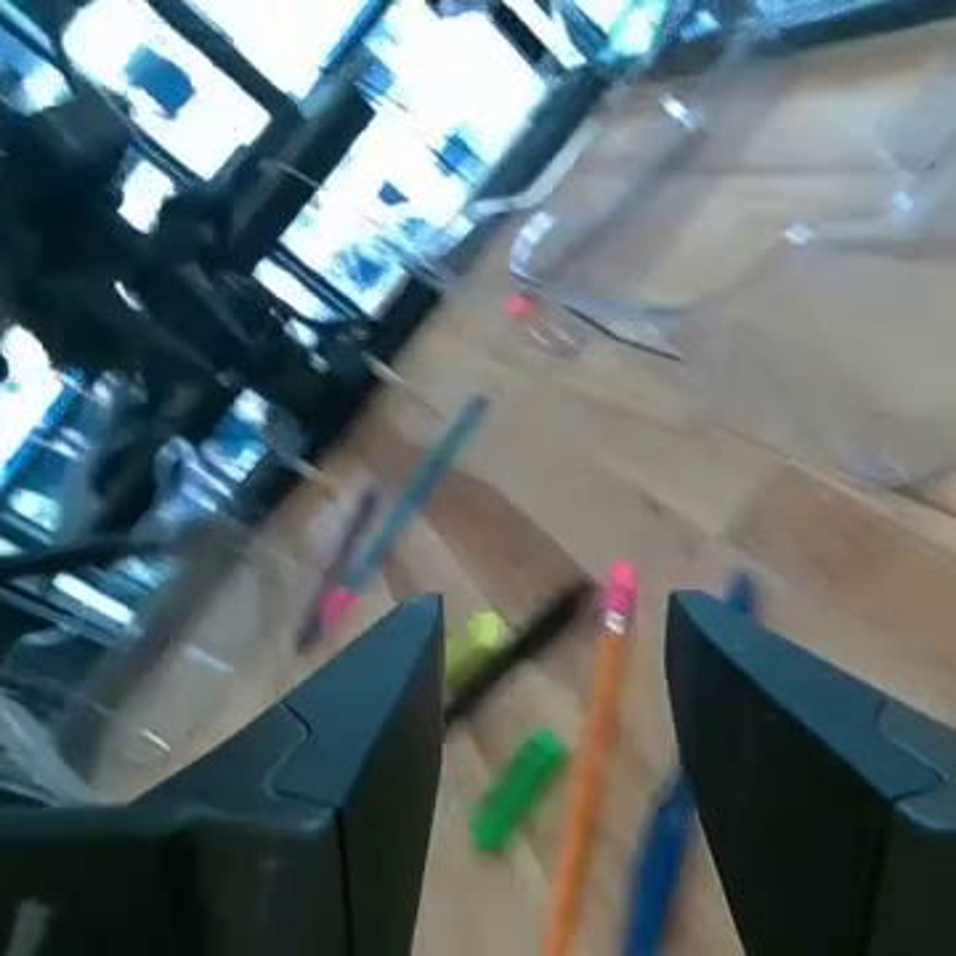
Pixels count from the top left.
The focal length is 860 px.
Which way, right or left, would the green eraser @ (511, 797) travel in the picture if someone kicked it straight at the blue pen @ (659, 906)?
A) right B) left
A

Which side of the green eraser is the midpoint between the green eraser and the blue pen @ (659, 906), left or right?
A) left B) right
B

Sweeping upward from the bottom border of the picture, would the black pen @ (548, 625) be reached after the green eraser?
A) yes B) no
A

If pixel rows were numbered from the bottom of the photo upward, which of the green eraser or the black pen @ (548, 625) would sit on a lower-numbered row?
A) the green eraser B) the black pen
A

